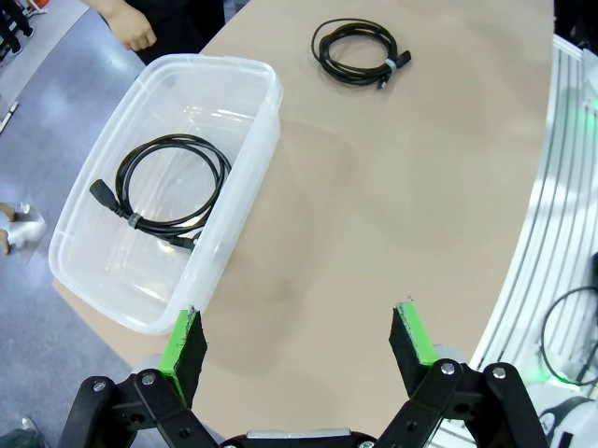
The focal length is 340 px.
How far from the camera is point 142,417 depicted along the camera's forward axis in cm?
8.9

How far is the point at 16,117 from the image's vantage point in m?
2.042

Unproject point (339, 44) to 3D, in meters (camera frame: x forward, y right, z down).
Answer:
(0.508, 0.070, -0.312)

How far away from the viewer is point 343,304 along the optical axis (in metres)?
0.391

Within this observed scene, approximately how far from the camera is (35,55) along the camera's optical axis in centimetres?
226.3

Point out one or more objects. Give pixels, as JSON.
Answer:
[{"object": "clear plastic bin", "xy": [252, 88]}]

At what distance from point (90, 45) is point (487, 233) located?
9.825 feet

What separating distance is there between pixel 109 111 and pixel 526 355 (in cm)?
224.4

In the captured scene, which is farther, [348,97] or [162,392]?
[348,97]

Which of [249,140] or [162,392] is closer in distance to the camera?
[162,392]

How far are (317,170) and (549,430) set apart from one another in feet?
1.606

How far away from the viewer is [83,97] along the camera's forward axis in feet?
6.199

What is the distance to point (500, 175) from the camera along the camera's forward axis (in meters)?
0.406

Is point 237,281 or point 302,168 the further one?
point 302,168

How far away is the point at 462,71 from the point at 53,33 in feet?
11.792

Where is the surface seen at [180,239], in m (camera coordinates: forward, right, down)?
(0.402, -0.144, 0.011)

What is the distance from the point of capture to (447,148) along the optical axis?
0.427m

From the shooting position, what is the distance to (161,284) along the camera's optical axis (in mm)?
427
